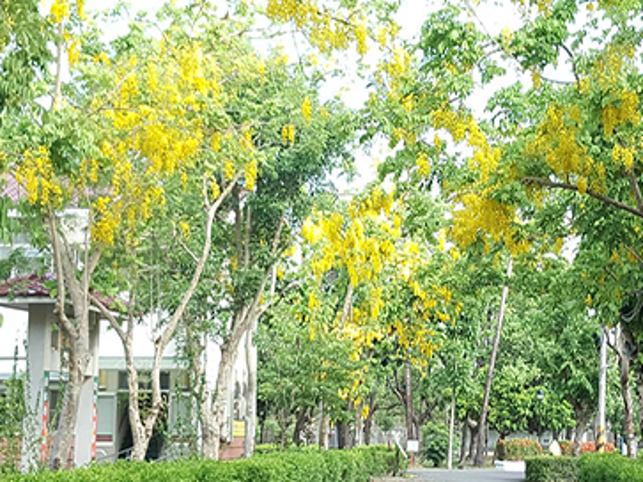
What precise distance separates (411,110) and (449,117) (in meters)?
0.43

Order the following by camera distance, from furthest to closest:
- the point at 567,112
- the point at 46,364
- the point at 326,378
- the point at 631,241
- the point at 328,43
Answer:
the point at 326,378
the point at 46,364
the point at 631,241
the point at 567,112
the point at 328,43

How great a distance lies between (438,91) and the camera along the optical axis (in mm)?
13984

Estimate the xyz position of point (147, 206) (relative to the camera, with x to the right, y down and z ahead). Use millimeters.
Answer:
(-2364, -474, 17441)

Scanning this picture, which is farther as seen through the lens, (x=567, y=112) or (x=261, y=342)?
(x=261, y=342)

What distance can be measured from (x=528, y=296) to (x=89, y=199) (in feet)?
29.5

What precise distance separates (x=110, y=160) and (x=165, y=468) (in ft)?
13.5

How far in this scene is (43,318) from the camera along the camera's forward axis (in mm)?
22338

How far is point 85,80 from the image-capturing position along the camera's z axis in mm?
16536

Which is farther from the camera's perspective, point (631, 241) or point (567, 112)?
point (631, 241)

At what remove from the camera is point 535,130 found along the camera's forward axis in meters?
14.4

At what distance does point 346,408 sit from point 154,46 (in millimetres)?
19376

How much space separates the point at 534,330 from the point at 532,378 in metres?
3.21

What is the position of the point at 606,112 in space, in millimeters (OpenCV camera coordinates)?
(2920, -1314, 12783)

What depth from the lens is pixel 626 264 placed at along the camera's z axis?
16088 mm

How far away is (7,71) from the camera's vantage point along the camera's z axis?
1139cm

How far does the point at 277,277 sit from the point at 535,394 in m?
27.4

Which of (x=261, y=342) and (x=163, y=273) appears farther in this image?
(x=261, y=342)

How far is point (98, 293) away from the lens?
2042 centimetres

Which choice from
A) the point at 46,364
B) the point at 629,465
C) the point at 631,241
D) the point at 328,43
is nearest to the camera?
the point at 328,43

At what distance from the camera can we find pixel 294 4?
32.7 ft

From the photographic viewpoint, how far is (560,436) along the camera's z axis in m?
74.3

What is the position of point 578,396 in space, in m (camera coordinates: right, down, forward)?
(10.05, 6.08, 49.23)
